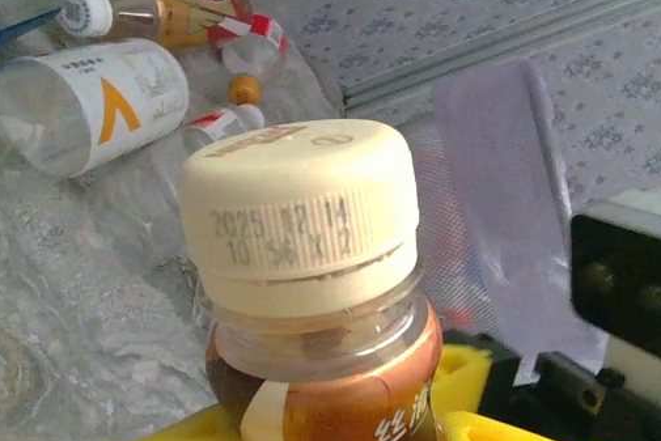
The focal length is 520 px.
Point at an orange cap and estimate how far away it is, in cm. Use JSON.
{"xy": [245, 88], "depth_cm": 47.7}
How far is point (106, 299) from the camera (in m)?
0.332
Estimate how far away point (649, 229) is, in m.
0.137
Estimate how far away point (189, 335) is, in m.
0.394
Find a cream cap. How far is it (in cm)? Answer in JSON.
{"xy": [300, 211], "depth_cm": 5.9}
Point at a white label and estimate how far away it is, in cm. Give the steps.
Pixel: (128, 87)
Edges: (102, 45), (141, 146)
Size in the image = √((141 - 102)² + (146 - 45)²) = 108 px
True size ≈ 6.1 cm
Depth = focal length · true size / size in the image = 520 · 6.1 / 108 = 29.4 cm
